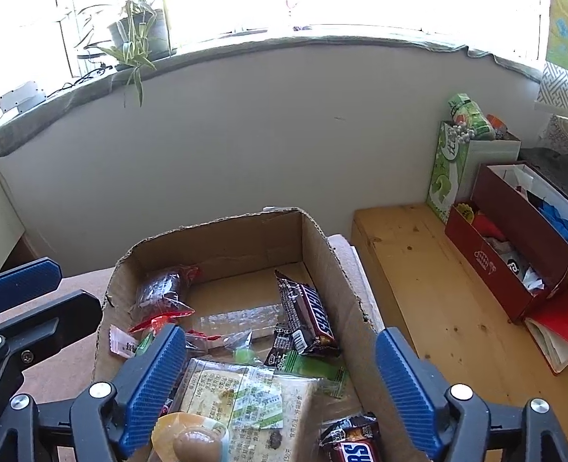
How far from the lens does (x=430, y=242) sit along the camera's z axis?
0.658 metres

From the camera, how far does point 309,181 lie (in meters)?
0.705

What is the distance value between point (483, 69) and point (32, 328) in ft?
2.807

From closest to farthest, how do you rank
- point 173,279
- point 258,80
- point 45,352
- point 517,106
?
point 45,352 → point 173,279 → point 258,80 → point 517,106

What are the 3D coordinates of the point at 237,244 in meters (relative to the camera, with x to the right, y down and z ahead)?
(-0.042, 0.012, 0.272)

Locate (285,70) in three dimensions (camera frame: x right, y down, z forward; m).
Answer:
(0.004, -0.318, 0.541)

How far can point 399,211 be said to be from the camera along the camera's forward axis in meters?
0.763

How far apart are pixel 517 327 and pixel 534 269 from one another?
4.70 inches

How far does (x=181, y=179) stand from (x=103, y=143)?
0.670 ft

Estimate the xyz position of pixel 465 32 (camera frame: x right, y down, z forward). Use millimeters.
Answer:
(928, -1034, 1094)

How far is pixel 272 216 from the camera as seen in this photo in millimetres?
260

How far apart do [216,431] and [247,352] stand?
7.4cm

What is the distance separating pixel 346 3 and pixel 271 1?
32.1 cm

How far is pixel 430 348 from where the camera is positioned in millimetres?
455

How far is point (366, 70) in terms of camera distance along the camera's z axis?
0.553m

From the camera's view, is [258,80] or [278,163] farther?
[278,163]

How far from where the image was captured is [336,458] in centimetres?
13.6

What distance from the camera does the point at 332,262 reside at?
214mm

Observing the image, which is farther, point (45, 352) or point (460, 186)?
point (460, 186)

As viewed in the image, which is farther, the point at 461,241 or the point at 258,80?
the point at 461,241

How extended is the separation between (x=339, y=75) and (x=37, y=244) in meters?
0.934

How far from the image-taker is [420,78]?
56.4 centimetres

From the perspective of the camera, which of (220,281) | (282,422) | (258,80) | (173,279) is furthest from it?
(258,80)
